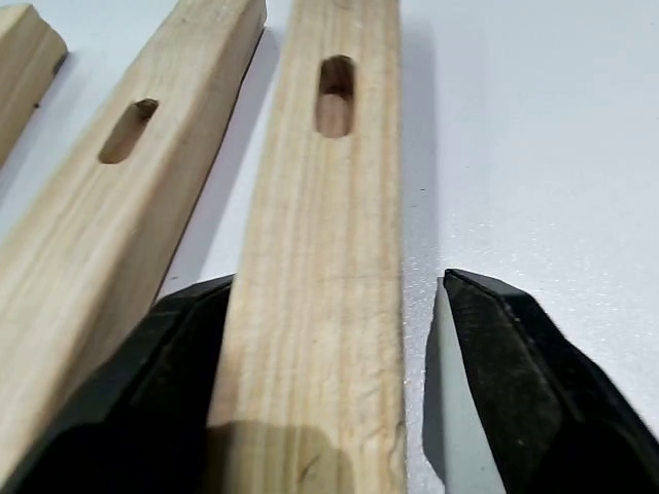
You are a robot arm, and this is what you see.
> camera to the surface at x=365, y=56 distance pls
109 mm
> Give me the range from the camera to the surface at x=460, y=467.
81 mm
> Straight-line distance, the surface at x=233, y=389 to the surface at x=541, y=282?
95 mm
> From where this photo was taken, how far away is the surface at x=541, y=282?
99 mm
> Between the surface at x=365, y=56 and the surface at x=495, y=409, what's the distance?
114 mm
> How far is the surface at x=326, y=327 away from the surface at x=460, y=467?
52 mm
